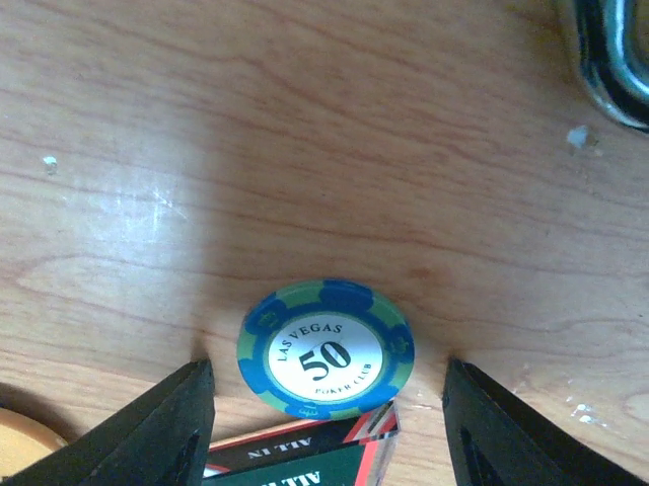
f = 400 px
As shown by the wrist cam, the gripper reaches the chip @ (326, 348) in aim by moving up.
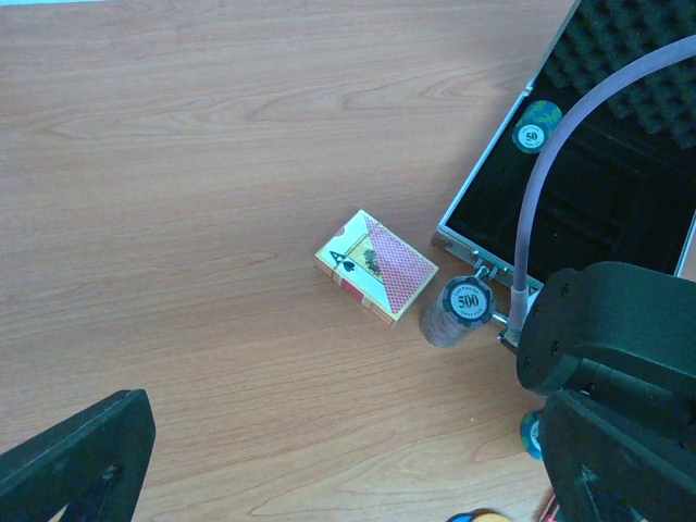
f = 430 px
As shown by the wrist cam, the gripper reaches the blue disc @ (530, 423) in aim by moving down.
